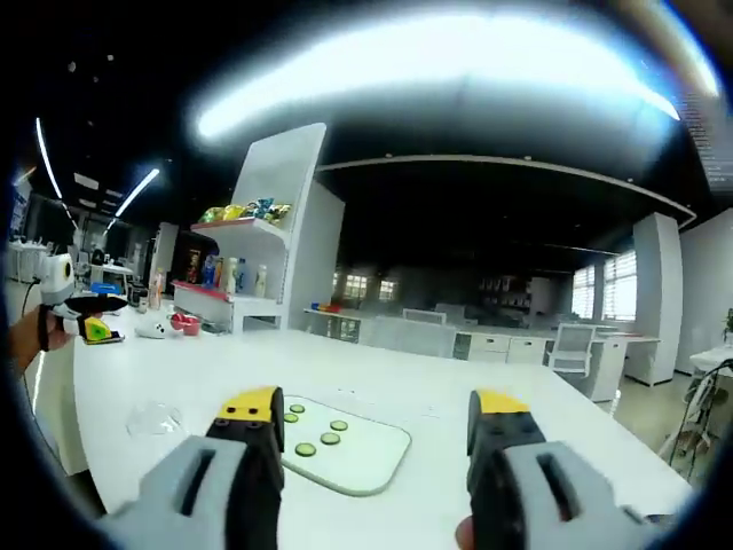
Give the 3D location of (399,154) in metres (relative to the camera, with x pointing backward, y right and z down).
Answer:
(-2.767, 0.250, -1.524)

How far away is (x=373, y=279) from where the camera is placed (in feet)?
14.27

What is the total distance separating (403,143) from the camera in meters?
2.57

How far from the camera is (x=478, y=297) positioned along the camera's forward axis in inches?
152.63

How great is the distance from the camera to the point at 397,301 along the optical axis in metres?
4.21

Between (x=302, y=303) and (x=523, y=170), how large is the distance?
3478 mm

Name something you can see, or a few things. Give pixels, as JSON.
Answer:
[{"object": "petri dish", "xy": [155, 419]}]

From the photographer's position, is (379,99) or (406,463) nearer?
(406,463)

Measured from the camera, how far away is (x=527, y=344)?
1981 mm

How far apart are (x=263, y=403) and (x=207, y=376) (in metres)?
0.54

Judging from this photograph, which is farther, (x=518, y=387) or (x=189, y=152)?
(x=189, y=152)

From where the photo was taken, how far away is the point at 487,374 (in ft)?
2.63

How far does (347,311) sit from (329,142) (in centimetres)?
221.5

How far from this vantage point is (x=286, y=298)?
1.27 metres

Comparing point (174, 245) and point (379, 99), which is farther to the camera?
point (174, 245)

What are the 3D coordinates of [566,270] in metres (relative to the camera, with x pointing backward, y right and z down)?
(-3.499, 3.458, -0.082)

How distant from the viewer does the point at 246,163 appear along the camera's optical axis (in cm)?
153.1

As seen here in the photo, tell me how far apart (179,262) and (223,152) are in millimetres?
3775
